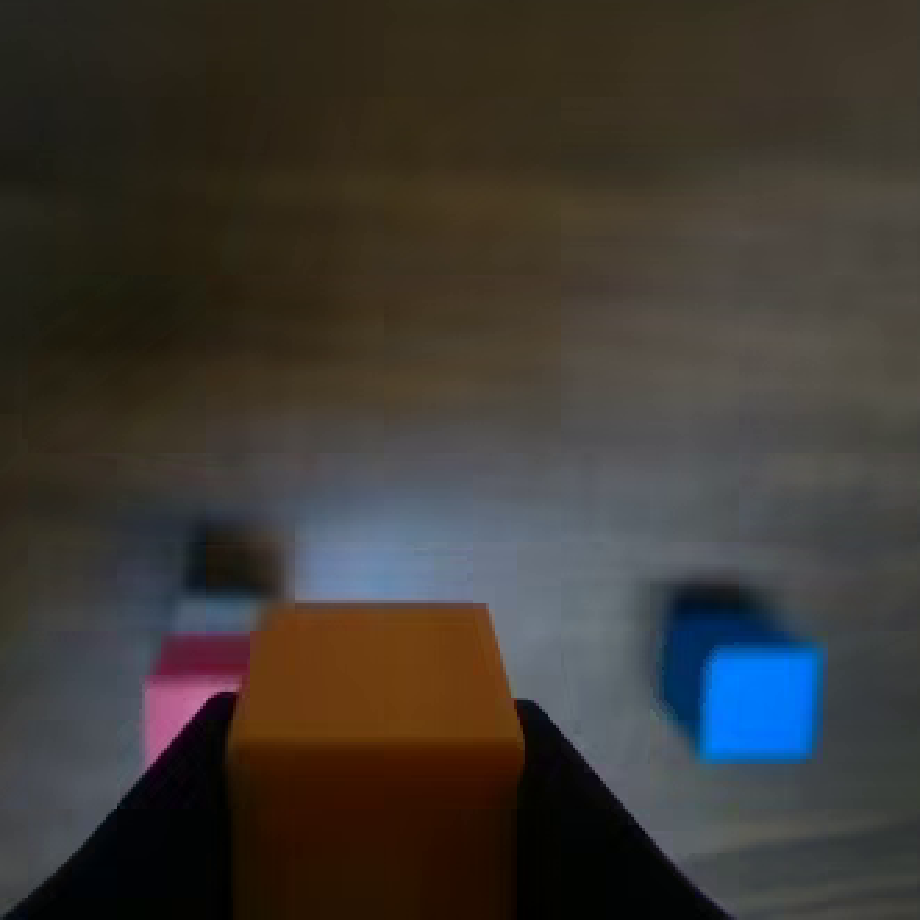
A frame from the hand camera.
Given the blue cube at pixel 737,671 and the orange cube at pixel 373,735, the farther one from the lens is the blue cube.
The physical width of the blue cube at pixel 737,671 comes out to 1.4 inches.
